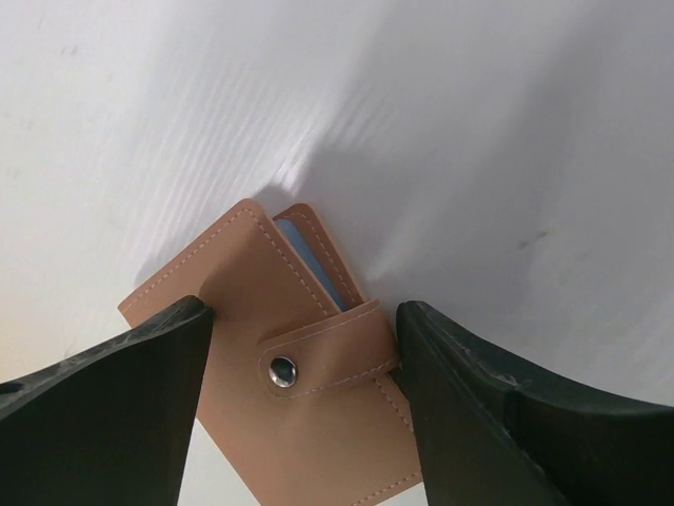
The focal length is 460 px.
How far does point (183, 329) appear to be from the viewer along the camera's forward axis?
0.113 meters

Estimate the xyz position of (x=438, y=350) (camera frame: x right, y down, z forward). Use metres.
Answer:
(0.023, 0.023, 0.107)

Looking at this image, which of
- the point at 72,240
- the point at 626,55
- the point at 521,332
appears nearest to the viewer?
the point at 626,55

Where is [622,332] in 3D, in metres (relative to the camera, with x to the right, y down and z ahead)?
(0.088, 0.025, 0.144)

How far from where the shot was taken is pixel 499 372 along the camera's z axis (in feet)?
0.280

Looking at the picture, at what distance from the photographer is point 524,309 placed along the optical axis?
0.148 m

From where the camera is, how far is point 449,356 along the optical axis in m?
0.099

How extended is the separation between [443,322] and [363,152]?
59 mm

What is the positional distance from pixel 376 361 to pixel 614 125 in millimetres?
95

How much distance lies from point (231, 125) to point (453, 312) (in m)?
0.096

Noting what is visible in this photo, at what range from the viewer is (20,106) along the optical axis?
6.38 inches

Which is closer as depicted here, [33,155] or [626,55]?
[626,55]

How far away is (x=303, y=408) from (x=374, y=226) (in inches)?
2.54

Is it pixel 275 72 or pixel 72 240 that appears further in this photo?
pixel 72 240

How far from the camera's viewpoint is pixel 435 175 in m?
0.142

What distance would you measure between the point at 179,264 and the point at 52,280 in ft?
0.240

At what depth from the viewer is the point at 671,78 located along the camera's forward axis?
0.406 ft

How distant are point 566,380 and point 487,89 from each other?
0.085m

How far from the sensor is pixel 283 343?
0.468 feet

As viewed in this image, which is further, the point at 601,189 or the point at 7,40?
the point at 7,40

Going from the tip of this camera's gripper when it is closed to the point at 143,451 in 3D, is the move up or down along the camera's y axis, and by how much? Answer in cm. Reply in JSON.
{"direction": "down", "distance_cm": 2.2}

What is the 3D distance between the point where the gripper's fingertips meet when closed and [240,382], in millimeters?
34

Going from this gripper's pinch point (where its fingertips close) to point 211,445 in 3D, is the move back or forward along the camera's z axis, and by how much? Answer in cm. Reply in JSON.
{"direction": "forward", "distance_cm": 3.9}

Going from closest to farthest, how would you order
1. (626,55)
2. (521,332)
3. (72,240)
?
1. (626,55)
2. (521,332)
3. (72,240)

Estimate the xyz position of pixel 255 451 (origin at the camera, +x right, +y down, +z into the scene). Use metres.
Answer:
(-0.029, 0.070, 0.159)

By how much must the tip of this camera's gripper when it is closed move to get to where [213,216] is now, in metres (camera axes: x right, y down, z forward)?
(-0.033, -0.031, 0.010)

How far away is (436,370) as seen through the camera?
107 millimetres
